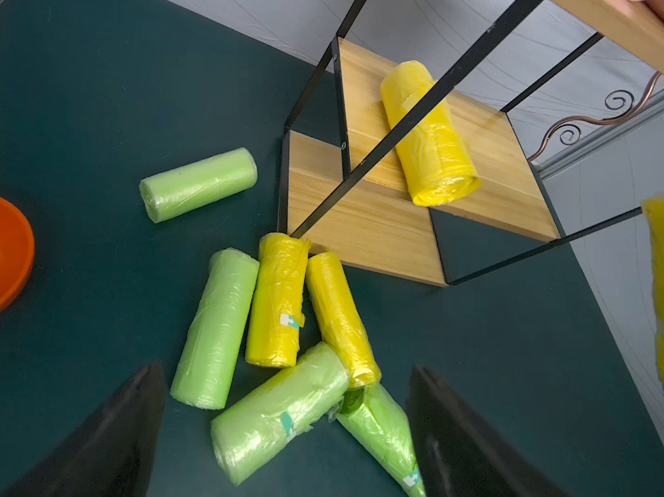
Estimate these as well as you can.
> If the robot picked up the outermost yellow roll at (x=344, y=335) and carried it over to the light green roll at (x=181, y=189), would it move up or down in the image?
up
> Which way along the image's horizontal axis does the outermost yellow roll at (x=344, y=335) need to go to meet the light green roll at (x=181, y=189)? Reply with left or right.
left
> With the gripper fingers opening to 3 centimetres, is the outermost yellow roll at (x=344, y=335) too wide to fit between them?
Yes
